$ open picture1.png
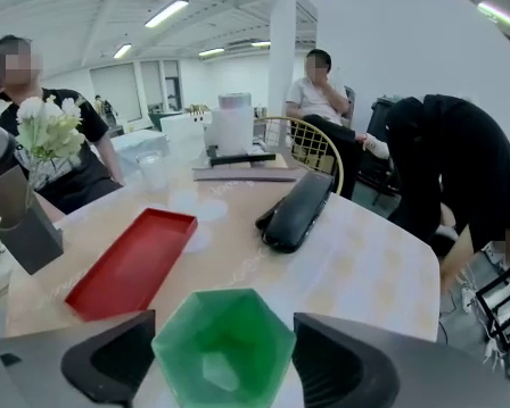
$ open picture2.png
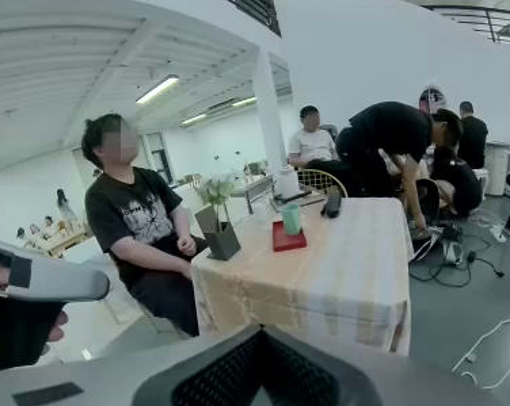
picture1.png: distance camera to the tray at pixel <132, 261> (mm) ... 185
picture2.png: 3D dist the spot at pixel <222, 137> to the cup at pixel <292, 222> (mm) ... 5945
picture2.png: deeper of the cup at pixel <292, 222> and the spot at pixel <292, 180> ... spot at pixel <292, 180>
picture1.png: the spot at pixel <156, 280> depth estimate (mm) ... 165
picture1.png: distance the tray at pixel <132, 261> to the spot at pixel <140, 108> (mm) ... 5880
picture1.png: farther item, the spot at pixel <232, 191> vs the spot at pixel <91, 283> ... spot at pixel <232, 191>
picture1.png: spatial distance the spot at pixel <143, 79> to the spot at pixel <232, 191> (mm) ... 6006
